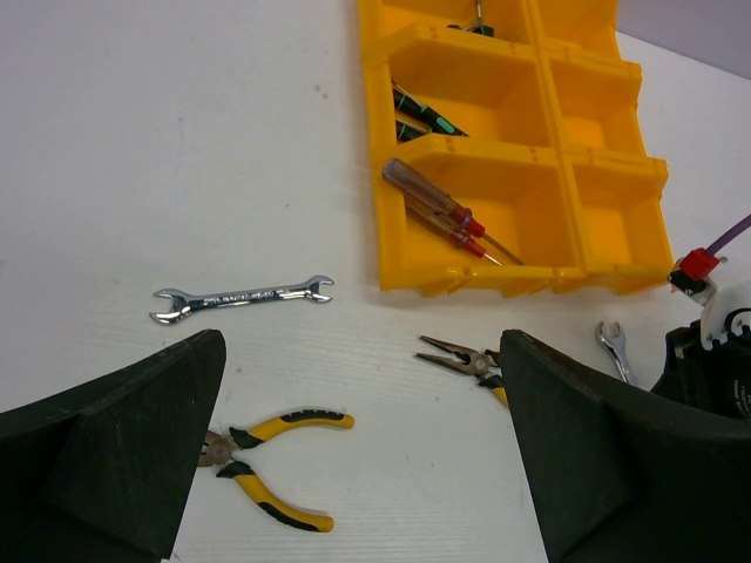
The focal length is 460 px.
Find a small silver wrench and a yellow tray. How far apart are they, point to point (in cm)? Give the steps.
Small silver wrench: pixel (611, 340), depth ≈ 48.2 cm
Yellow tray: pixel (552, 169), depth ≈ 42.7 cm
Gap in the image plane ≈ 18.7 cm
Depth gap = 48.2 - 42.7 = 5.5 cm
Straight-line distance = √(gap in the image plane² + depth gap²) = √(18.7² + 5.5²) = 19.5 cm
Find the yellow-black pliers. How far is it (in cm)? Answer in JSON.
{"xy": [217, 450], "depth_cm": 33.9}
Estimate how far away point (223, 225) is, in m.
0.396
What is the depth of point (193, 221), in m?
0.389
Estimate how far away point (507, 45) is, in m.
0.452
